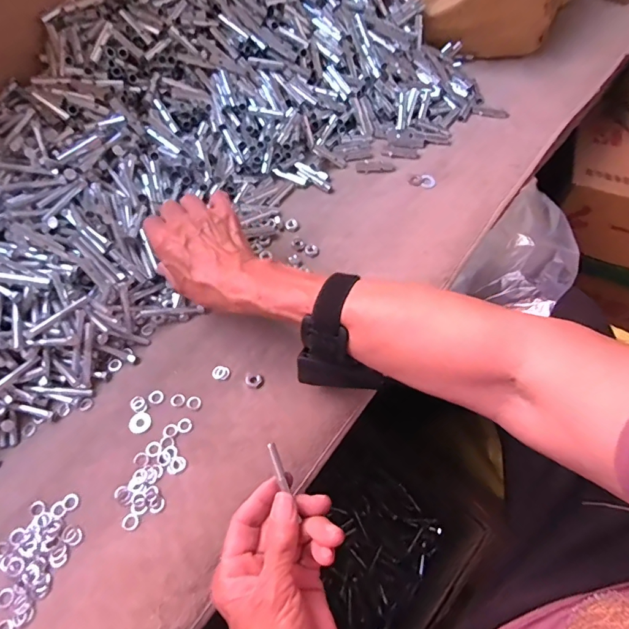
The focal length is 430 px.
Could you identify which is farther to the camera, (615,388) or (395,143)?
(395,143)

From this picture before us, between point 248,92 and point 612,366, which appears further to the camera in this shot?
point 248,92

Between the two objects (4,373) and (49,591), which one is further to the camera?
(4,373)

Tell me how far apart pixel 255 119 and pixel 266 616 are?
1.565ft

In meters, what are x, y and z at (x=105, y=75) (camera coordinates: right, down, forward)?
(-0.227, -0.260, 0.471)

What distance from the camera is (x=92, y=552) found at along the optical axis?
32.3 centimetres

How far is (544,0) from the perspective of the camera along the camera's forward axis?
571 mm

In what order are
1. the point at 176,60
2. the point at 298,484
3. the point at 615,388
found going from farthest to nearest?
the point at 176,60, the point at 298,484, the point at 615,388

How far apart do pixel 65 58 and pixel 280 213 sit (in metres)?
0.285

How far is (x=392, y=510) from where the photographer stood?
2.264 feet

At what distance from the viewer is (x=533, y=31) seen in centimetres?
60.0

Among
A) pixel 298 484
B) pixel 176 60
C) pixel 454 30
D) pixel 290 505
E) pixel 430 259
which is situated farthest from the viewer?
pixel 454 30

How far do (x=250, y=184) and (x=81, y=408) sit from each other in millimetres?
284

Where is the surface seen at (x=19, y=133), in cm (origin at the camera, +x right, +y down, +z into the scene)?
(-28.9, -17.7, 42.5)

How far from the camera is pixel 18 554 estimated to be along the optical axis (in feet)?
1.047

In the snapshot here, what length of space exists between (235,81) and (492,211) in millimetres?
332

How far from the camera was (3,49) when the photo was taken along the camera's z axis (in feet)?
1.510

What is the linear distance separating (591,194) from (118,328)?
25.51 inches

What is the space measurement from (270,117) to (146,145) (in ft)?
0.466

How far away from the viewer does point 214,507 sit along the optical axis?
340 mm

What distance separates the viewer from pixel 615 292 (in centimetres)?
73.7

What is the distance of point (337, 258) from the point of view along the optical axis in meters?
0.458

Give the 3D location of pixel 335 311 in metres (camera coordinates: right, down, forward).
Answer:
(0.015, -0.002, 0.309)
